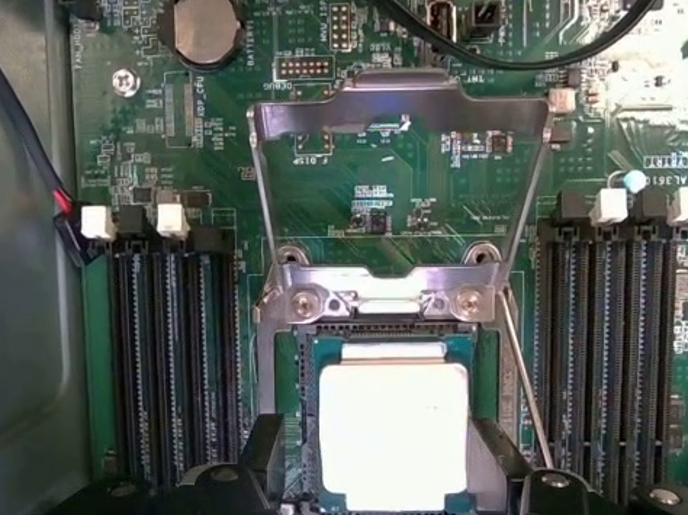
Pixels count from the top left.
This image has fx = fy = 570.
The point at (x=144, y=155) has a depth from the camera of one hundred sixty-seven millimetres.
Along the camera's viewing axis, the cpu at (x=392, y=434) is one hundred sixty-one millimetres out.
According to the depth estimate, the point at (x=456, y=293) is one hundred sixty millimetres from the camera.
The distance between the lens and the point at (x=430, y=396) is one hundred sixty millimetres.
